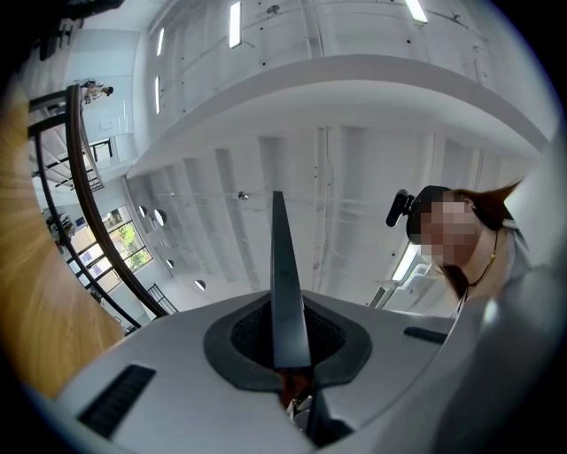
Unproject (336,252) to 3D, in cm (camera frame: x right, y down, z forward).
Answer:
(120.4, 58.2, 290.6)

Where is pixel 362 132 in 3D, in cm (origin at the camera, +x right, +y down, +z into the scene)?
(127.0, -150.0, 170.3)

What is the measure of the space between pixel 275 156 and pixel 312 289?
378.4 cm

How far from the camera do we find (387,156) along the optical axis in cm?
169.9

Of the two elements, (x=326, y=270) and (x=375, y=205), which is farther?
(x=326, y=270)

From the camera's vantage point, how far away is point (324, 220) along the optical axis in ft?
8.84

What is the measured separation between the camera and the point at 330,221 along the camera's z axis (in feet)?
8.83

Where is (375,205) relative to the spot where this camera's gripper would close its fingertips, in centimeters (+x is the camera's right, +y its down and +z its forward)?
(165.2, -43.9, 202.9)

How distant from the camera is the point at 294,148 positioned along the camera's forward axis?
2.31m

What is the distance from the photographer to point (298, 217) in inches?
117.28

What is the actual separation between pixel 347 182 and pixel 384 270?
2.18 m

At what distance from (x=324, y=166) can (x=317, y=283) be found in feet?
10.14

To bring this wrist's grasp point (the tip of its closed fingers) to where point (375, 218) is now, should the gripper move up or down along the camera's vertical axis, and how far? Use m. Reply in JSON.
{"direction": "up", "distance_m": 0.205}

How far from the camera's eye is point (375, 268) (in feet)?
8.78

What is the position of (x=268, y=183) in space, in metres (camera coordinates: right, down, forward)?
(-0.313, -0.947, 2.900)

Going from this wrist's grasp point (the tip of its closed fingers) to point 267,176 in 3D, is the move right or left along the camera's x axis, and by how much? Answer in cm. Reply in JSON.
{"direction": "left", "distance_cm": 33.5}

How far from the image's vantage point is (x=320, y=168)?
7.419 ft

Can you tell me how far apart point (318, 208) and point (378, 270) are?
204.8cm

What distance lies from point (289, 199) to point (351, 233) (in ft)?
4.87

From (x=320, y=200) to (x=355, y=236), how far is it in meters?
1.04

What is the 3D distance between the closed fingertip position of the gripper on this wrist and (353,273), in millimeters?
3552

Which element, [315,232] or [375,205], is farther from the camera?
[315,232]

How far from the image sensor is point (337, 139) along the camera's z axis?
6.293 feet

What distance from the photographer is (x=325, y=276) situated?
3437 millimetres

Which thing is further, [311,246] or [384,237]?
[311,246]
